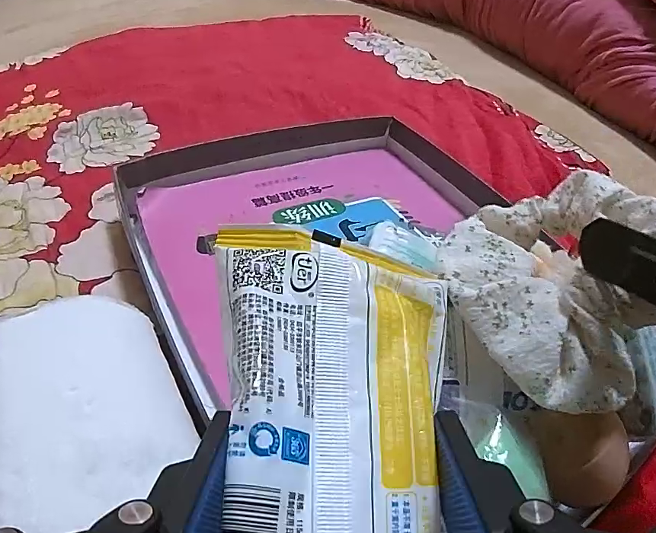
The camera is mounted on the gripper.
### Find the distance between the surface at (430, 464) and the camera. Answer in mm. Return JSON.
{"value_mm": 104}

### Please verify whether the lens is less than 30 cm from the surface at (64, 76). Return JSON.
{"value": false}

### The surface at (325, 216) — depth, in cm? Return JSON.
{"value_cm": 30.6}

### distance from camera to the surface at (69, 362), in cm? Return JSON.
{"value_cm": 13.1}

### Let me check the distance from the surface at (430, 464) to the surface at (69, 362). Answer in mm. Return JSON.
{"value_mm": 112}

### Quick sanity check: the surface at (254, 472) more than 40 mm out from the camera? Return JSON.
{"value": true}

